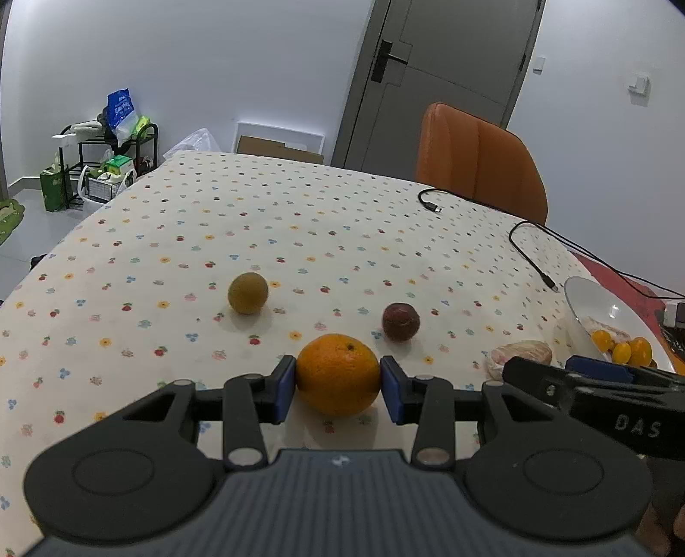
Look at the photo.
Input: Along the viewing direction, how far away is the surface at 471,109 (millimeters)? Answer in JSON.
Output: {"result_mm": 1468}
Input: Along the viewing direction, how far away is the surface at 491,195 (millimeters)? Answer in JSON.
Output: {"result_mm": 718}
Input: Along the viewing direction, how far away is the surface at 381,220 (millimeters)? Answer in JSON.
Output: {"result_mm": 360}
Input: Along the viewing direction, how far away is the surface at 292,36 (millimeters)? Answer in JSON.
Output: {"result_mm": 1228}
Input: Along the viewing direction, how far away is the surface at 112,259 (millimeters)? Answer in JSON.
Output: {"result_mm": 203}
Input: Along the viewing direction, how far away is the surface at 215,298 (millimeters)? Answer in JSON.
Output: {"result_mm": 203}
